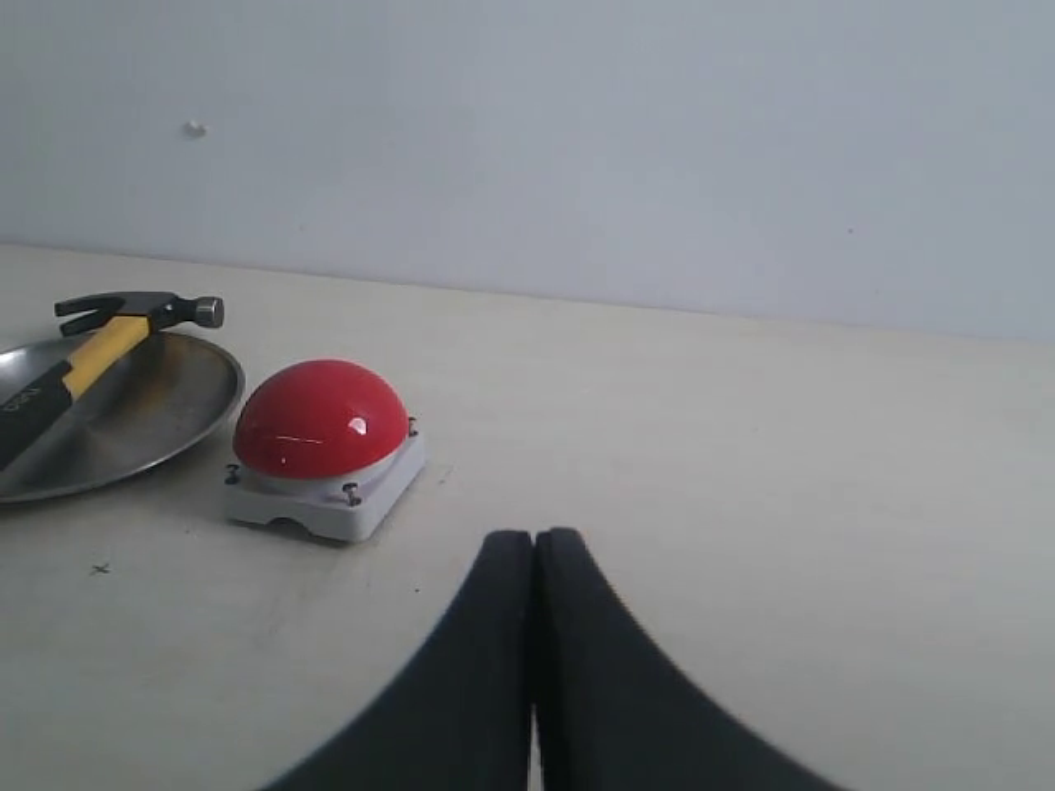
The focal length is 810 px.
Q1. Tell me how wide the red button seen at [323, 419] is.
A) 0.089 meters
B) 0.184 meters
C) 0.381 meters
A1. A)

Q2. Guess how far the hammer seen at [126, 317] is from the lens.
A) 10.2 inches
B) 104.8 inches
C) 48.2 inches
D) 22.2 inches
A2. D)

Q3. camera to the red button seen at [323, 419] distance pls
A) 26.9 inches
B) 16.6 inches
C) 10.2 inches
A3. B)

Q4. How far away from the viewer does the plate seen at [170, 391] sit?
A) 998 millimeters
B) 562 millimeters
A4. B)

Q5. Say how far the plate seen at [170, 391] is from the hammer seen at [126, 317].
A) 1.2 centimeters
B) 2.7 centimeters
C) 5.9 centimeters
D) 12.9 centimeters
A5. C)

